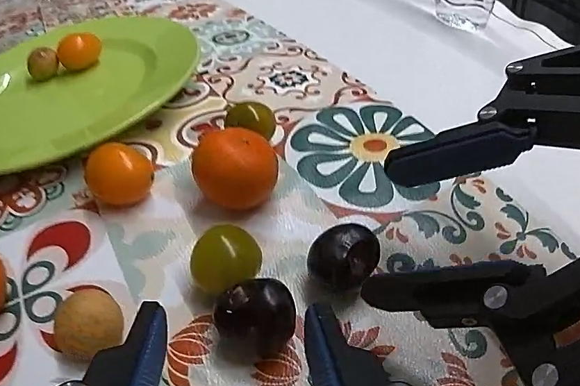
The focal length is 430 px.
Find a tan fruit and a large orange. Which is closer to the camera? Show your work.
Tan fruit: at (87, 322), depth ~ 14.2 cm
Large orange: at (235, 167), depth ~ 18.0 cm
Comparison: 14.2 < 18.0
Answer: tan fruit
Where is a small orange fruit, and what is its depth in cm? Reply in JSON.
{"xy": [80, 51], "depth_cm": 30.3}
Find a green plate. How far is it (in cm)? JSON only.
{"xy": [10, 132], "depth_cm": 26.3}
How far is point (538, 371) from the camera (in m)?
0.076
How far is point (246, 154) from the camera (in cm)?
18.3
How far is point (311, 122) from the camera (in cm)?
24.6
